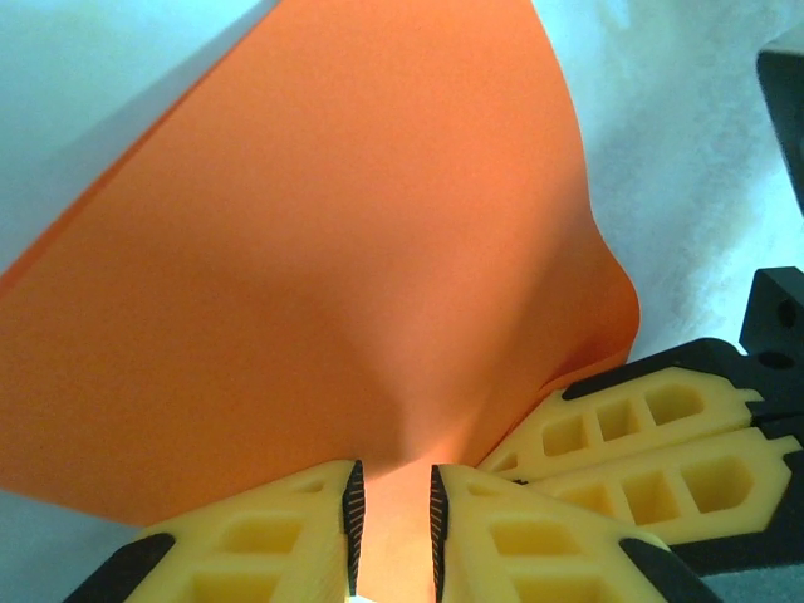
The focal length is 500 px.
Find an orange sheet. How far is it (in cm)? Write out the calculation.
Pixel: (344, 260)
Opposite edges: (144, 522), (545, 37)
Size in the image = √((545 − 144)² + (522 − 37)²) = 629 px
Actual size ≈ 10.6 cm
Distance from the camera = focal length × actual size / size in the image = 500 × 10.6 / 629 = 8.4 cm
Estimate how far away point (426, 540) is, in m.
0.116
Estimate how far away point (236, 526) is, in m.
0.069
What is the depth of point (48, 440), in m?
0.062
